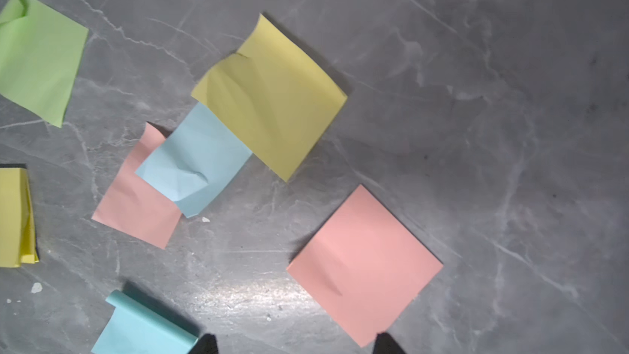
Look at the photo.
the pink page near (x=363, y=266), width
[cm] Around 7.7 cm
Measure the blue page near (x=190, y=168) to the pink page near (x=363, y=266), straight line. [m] Around 0.138 m
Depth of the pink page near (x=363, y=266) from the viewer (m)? Around 0.176 m
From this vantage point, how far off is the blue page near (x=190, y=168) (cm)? Around 18.0 cm
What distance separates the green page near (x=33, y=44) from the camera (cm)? Around 19.6 cm
